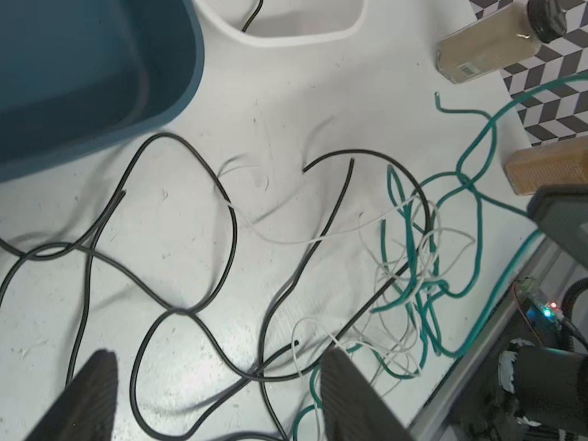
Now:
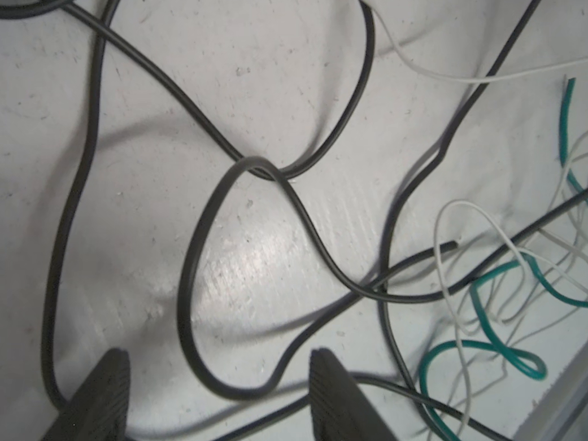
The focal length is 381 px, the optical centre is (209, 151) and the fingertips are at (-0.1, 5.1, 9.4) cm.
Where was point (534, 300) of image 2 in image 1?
[379, 374]
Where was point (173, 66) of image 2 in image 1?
[127, 261]
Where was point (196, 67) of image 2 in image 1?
[140, 259]
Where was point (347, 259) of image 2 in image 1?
[237, 357]
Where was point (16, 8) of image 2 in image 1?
[54, 254]
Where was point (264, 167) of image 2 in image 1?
[181, 308]
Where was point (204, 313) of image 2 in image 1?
[148, 399]
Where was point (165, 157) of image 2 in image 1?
[125, 310]
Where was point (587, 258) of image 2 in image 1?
[407, 344]
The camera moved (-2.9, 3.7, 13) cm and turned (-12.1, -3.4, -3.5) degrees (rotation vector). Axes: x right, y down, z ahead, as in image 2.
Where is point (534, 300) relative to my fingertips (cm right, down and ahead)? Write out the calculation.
Same point in image 1: (379, 374)
Lens distortion: small
Without the rotation = (379, 374) rotated by (12.1, 3.4, 3.5) degrees = (378, 290)
Disparity in x = 378 - 534 = -156 px
Pixels from centre = 378 - 209 = 169 px
Depth = (focal length * move right - pixels from centre * move ahead) / disparity = (381 * (-2.9) - 169 * 13) / (-156) = (-1104.9 - 2197) / (-156) = -3301.9 / (-156) = 21.2 cm
Right of the camera ~ 18.1 cm
Down from the camera ~ 7.7 cm
From the fingertips = (right, down, depth) - fingertips = (18.1, 7.7, 21.2) - (-0.1, 5.1, 9.4) = (18.2, 2.6, 11.8) cm
Between the fingers? no
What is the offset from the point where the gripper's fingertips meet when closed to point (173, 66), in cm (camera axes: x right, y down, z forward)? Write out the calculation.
Same point in image 1: (127, 261)
Lens distortion: small, but non-square pixels can throw off triangulation
Depth ~ 12.6 cm
Right of the camera ~ -1.2 cm
Down from the camera ~ -2.6 cm
From the fingertips = (right, down, depth) - fingertips = (-1.2, -2.6, 12.6) - (-0.1, 5.1, 9.4) = (-1.1, -7.7, 3.2) cm
Between the fingers? no
